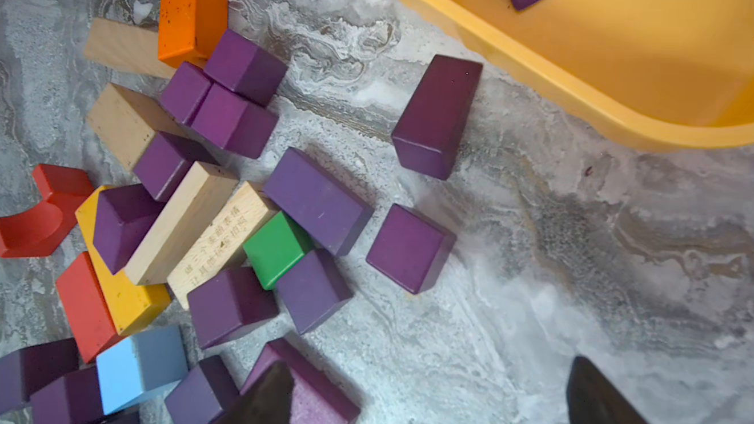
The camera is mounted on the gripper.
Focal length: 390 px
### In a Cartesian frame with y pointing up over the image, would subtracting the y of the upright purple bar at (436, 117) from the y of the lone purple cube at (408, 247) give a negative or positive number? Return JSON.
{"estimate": "negative"}

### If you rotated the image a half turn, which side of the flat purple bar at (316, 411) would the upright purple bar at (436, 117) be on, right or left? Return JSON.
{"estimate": "left"}

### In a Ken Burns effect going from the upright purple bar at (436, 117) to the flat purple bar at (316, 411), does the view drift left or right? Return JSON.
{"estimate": "left"}

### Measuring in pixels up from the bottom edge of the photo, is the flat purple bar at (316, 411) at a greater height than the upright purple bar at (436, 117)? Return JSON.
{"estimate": "no"}

